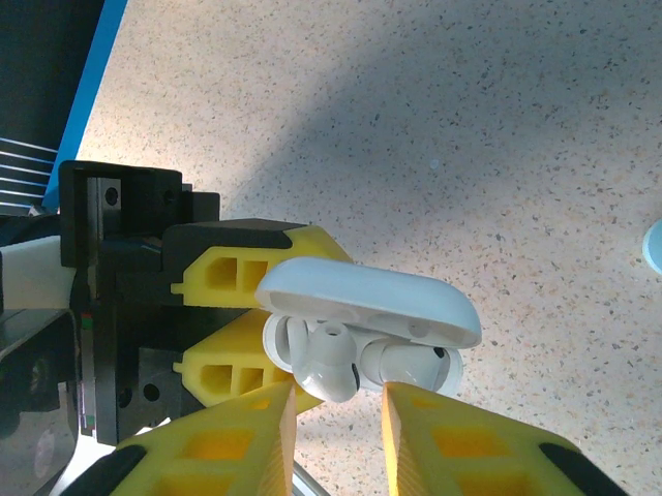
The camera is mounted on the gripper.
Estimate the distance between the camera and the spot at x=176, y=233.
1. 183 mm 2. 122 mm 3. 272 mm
2. 122 mm

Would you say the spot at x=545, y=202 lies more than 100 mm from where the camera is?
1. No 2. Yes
2. Yes

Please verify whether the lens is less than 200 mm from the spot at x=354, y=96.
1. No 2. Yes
1. No

